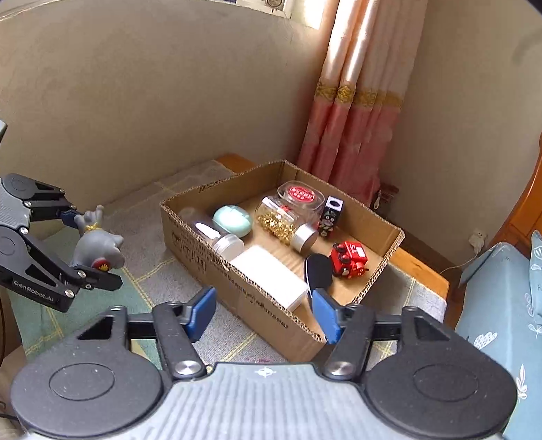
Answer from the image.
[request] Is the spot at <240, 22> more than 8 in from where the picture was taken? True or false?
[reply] true
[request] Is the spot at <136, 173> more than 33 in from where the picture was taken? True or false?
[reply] false
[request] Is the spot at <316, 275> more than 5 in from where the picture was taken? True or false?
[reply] true
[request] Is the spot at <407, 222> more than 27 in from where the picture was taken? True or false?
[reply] true
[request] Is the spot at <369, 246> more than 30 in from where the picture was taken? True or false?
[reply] false
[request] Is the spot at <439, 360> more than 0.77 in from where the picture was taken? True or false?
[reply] true
